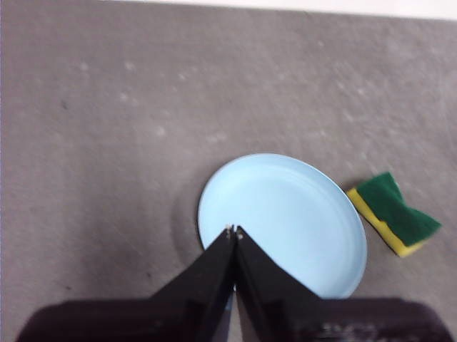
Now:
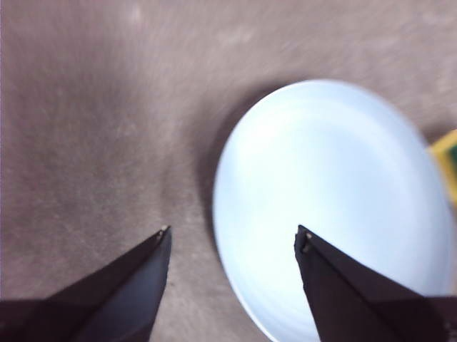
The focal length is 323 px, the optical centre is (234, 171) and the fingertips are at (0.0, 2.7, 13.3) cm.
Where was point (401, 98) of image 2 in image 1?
[331, 164]
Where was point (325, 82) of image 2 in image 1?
[269, 154]
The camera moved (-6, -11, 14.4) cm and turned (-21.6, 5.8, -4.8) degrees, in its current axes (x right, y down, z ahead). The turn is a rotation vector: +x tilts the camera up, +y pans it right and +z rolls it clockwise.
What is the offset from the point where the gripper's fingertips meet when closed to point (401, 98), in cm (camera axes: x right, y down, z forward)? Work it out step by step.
Match in image 1: (331, 164)
Lens distortion: small
Corrected for the turn = (331, 164) rotated by (21.6, -5.8, 4.8) degrees = (308, 45)
Parallax in x = 308 - 401 = -93 px
Pixels from centre = 308 - 234 = 74 px
Depth = (focal length * move right - pixels from centre * move ahead) / parallax = (323 * (-6) - 74 * 14.4) / (-93) = (-1938 - 1065.6) / (-93) = -3003.6 / (-93) = 32.3 cm
Right of the camera = (x - centre x) * depth / focal length = (401 - 234) * 32.3 / 323 = 16.7 cm
Down from the camera = (y - centre y) * depth / focal length = (98 - 171) * 32.3 / 323 = -7.3 cm
Offset = (right, down, depth) - fingertips = (16.7, -7.3, 32.3) - (0.0, 2.7, 13.3) = (16.7, -10.0, 19.0) cm
Between the fingers? no
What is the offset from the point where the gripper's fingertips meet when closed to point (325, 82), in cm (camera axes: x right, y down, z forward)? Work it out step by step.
Match in image 1: (269, 154)
Lens distortion: small
Corrected for the turn = (269, 154) rotated by (21.6, -5.8, 4.8) degrees = (244, 26)
Parallax in x = 244 - 325 = -81 px
Pixels from centre = 244 - 234 = 10 px
Depth = (focal length * move right - pixels from centre * move ahead) / parallax = (323 * (-6) - 10 * 14.4) / (-81) = (-1938 - 144) / (-81) = -2082 / (-81) = 25.7 cm
Right of the camera = (x - centre x) * depth / focal length = (325 - 234) * 25.7 / 323 = 7.2 cm
Down from the camera = (y - centre y) * depth / focal length = (82 - 171) * 25.7 / 323 = -7.1 cm
Offset = (right, down, depth) - fingertips = (7.2, -7.1, 25.7) - (0.0, 2.7, 13.3) = (7.2, -9.8, 12.4) cm
Between the fingers? no
